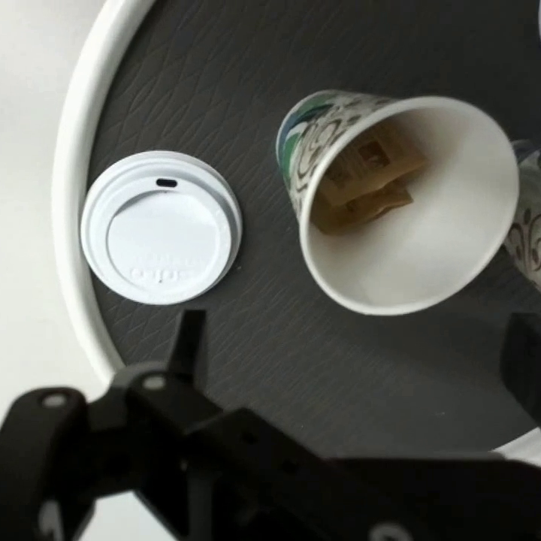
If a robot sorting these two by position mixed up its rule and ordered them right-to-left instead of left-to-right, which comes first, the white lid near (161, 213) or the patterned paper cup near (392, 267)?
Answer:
The patterned paper cup.
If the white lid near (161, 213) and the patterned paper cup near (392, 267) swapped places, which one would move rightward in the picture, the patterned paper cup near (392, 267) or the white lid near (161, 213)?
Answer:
The white lid.
